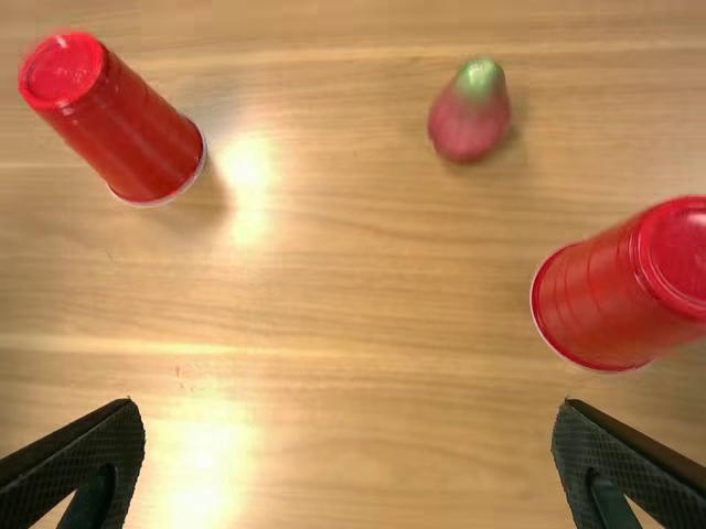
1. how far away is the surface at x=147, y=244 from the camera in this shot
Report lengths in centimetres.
36.4
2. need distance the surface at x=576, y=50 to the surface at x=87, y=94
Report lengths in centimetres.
38.3
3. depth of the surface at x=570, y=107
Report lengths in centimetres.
35.0
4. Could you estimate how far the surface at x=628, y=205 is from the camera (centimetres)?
32.1
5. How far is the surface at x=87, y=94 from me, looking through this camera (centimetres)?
27.5
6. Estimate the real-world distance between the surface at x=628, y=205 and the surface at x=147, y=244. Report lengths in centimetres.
38.7
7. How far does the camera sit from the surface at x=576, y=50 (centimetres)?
36.4
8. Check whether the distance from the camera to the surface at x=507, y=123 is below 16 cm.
no
